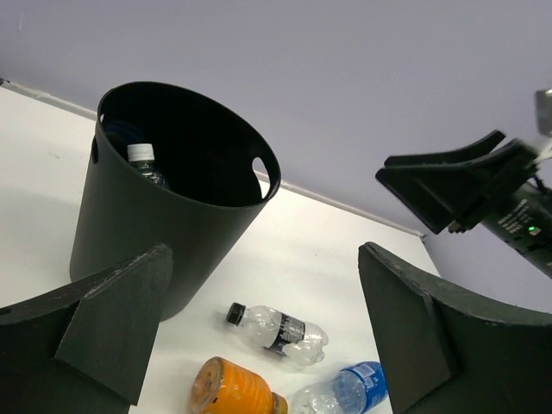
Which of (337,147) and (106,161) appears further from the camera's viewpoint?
(337,147)

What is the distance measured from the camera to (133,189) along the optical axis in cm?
27.7

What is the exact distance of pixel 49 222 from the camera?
46.9 centimetres

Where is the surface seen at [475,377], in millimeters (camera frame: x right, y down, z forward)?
(38, 32, 64)

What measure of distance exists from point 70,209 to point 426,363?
543 millimetres

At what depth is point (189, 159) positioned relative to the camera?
0.460 m

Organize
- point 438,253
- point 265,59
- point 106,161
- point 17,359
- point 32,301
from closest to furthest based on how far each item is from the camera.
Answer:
point 17,359 < point 32,301 < point 106,161 < point 265,59 < point 438,253

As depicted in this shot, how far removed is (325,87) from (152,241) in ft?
1.763

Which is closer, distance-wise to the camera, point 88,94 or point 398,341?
point 398,341

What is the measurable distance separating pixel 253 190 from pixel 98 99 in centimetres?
46.6

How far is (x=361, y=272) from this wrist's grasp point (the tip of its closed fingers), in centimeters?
4.3

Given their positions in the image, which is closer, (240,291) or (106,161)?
(106,161)

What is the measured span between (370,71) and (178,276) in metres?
0.575

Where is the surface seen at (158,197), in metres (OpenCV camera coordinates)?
(-0.098, -0.011, 0.276)

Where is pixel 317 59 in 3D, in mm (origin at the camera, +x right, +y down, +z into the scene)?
(78, -302, 667)

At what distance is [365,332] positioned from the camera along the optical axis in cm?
64.4

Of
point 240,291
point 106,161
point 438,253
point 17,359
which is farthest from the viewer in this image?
point 438,253

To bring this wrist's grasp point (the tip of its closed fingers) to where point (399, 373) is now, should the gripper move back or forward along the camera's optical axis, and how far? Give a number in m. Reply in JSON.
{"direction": "back", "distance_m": 0.047}

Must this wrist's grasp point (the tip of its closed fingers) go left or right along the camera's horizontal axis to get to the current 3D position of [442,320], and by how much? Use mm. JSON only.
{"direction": "right", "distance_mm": 43}

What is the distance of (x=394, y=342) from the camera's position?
4.19 inches

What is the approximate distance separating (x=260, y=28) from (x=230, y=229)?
0.454 metres

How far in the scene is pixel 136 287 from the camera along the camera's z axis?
11.5 cm

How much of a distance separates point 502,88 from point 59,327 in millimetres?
929

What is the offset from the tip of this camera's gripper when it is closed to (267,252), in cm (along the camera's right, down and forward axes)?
(-1.5, 6.2, 50.5)

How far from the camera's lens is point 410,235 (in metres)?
1.032

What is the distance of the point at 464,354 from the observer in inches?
2.61

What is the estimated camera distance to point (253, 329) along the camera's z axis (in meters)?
0.484
